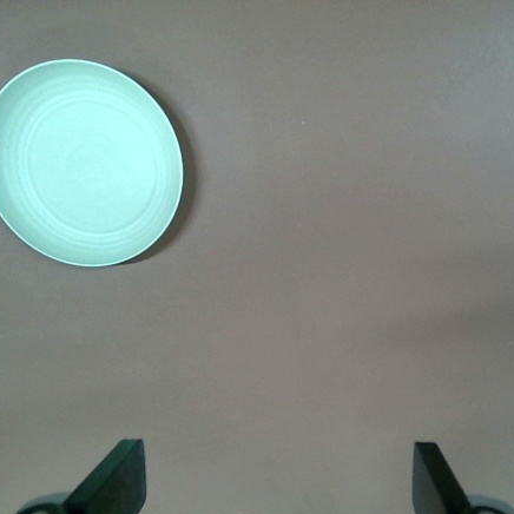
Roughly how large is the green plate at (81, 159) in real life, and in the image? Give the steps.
Real span ≈ 22.4 cm
Opposite edges: (13, 230), (149, 94)
Span in the image = sqrt((149 - 13)^2 + (230 - 94)^2) = 192 px
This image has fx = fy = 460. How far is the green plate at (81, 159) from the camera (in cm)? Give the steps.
Distance from the camera = focal length * real span / span in the image = 460 * 22.4 / 192 = 53.7 cm
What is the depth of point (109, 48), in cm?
50.6
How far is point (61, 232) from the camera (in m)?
0.541
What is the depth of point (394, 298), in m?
0.579
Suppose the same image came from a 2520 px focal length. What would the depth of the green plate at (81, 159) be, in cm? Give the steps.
Distance from the camera = focal length * real span / span in the image = 2520 * 22.4 / 192 = 294.0 cm
